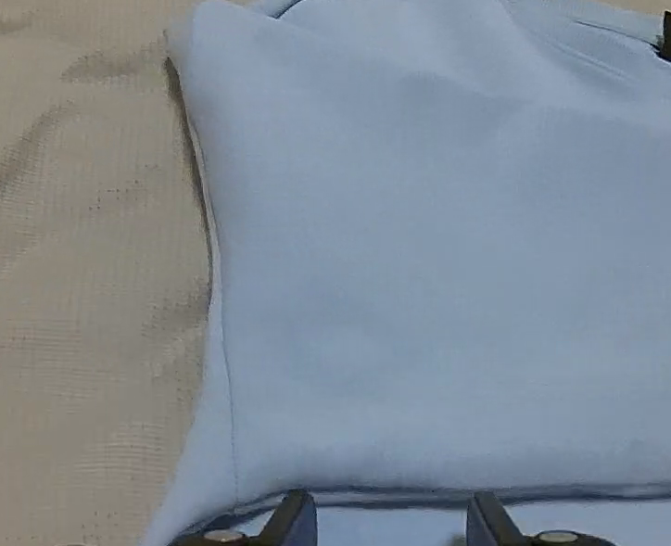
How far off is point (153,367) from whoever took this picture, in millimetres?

About 209 millimetres

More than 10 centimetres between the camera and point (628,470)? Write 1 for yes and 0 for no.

1

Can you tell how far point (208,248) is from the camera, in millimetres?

About 231 millimetres

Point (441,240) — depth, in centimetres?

About 22.8 centimetres

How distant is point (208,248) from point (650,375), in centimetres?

About 15.1 centimetres

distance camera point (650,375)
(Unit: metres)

About 0.209 metres

